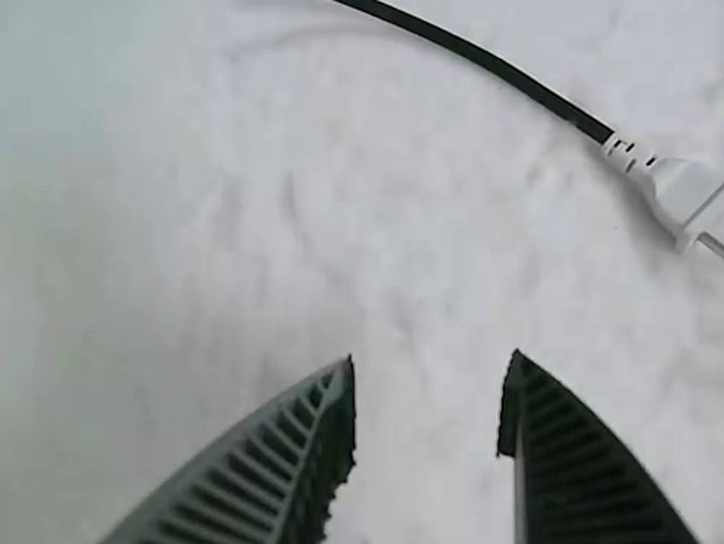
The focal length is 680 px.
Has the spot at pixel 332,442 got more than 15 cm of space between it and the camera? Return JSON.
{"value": false}
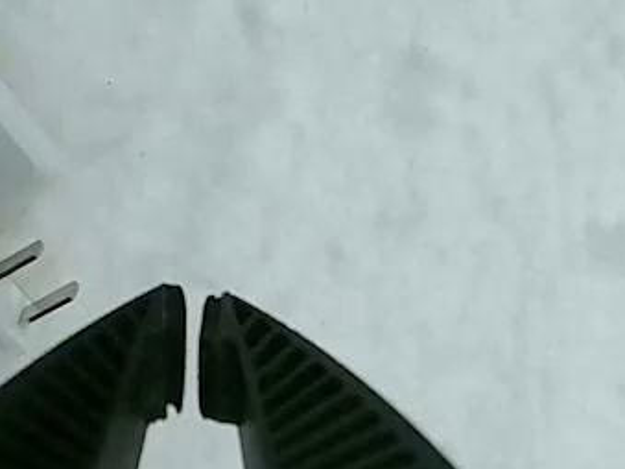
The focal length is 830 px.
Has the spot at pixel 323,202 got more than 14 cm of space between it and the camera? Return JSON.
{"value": true}
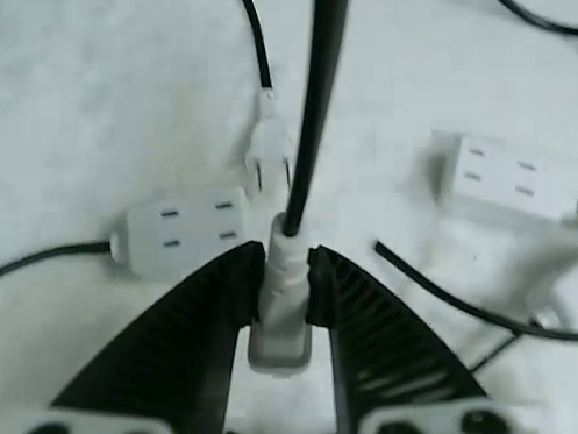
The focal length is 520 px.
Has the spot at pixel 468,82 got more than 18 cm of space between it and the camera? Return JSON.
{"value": true}
